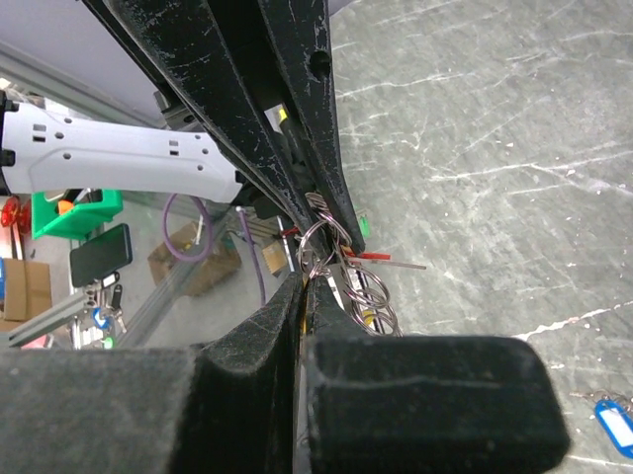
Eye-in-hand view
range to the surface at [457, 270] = 43.2 centimeters
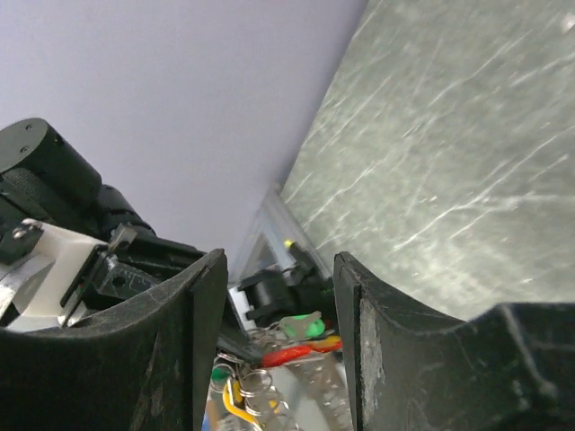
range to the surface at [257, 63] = 61.5 centimeters
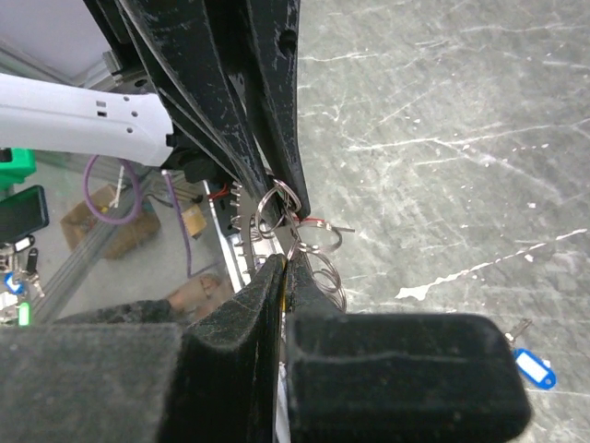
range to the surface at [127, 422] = 3.4 centimeters
